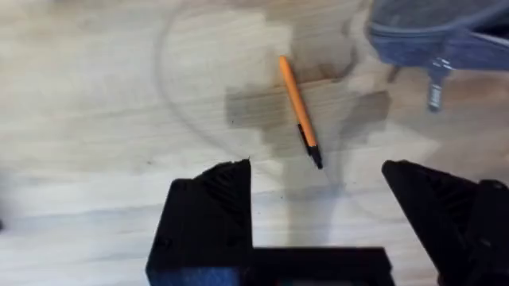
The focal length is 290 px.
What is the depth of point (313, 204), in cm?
39.4
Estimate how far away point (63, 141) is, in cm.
38.2
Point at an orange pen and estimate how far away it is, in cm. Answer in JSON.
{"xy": [305, 126], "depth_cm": 34.9}
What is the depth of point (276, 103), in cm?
35.0
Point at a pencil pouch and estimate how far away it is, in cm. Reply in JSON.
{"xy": [441, 36], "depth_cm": 23.7}
